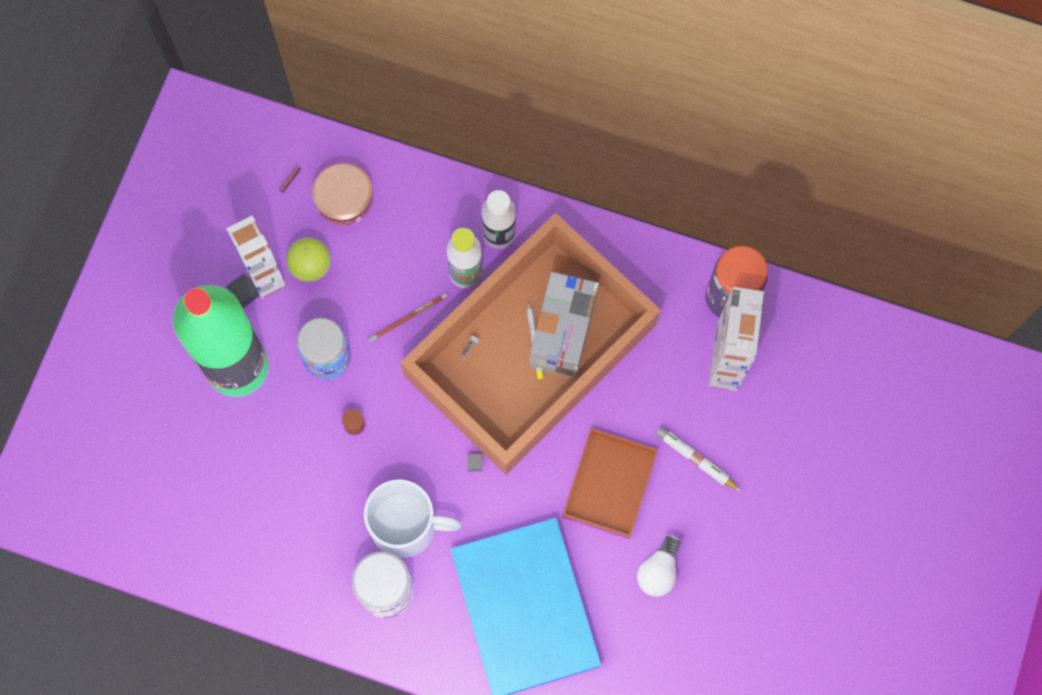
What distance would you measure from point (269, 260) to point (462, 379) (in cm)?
31.4

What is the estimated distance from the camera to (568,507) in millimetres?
2244

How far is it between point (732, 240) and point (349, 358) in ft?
3.461

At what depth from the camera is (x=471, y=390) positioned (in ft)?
7.501

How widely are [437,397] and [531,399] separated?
0.147 m

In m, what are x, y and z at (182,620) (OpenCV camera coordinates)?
(-0.603, 0.487, 2.943)

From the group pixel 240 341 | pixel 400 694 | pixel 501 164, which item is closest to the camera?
pixel 240 341

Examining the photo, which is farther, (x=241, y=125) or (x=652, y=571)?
(x=241, y=125)

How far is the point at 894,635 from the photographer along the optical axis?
86.80 inches

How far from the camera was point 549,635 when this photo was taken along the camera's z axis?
2.161 meters

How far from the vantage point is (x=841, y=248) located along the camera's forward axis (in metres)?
2.952

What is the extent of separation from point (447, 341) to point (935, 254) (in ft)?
3.260

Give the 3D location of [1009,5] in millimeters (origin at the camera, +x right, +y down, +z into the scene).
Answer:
(961, -673, 3246)

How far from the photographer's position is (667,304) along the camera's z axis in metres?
2.325

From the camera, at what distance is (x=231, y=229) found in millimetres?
2151

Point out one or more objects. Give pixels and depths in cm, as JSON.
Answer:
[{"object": "can", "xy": [343, 194], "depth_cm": 232.7}, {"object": "marker", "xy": [695, 457], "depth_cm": 225.1}]

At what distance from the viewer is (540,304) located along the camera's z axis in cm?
232.0

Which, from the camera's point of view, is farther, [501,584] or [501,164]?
[501,164]
